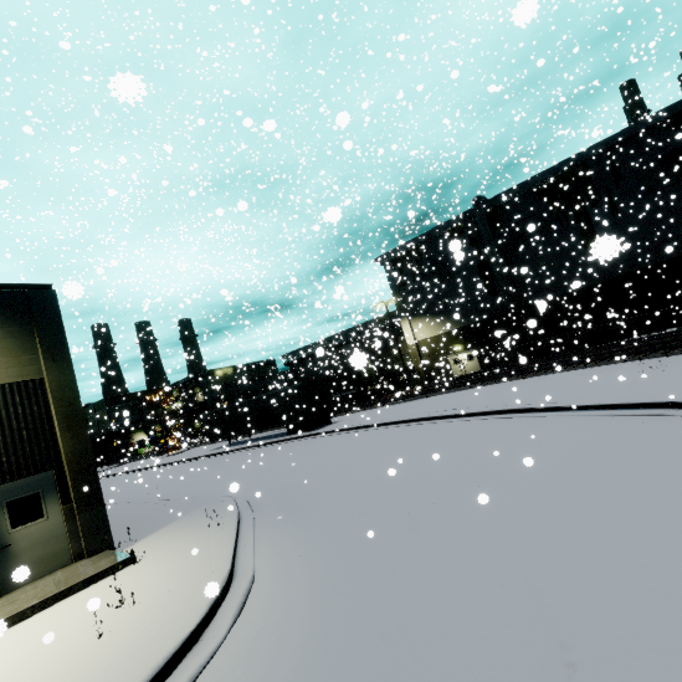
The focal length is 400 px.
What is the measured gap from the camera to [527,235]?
37.9m

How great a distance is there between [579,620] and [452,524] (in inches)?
126

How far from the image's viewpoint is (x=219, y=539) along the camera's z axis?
30.3ft

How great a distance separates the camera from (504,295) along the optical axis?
3755 centimetres

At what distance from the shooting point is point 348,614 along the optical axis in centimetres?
535

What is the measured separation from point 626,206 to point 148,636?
4074cm

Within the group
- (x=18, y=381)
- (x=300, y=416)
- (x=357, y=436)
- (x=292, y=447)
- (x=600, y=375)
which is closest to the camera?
(x=18, y=381)

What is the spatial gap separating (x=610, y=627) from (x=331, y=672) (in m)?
2.93

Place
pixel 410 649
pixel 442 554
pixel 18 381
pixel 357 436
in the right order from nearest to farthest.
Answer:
pixel 410 649 < pixel 442 554 < pixel 18 381 < pixel 357 436

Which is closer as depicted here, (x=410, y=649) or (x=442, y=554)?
(x=410, y=649)

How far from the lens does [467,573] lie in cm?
558

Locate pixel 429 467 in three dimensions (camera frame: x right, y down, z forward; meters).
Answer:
(2.55, 3.71, 11.53)

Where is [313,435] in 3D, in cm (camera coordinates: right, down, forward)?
(-192, 660, 2729)

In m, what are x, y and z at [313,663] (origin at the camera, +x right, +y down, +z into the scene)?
(-0.32, 3.79, 4.55)

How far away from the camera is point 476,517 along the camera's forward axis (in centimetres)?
733

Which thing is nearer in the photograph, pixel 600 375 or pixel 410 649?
pixel 410 649

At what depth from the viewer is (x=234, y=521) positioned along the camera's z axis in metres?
10.5

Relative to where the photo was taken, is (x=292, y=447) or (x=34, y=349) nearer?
(x=34, y=349)

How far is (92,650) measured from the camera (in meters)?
5.73

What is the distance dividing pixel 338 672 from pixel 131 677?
2.64 meters

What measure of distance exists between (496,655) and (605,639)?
40.8 inches

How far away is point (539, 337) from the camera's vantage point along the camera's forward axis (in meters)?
37.9

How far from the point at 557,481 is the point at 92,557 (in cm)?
1146
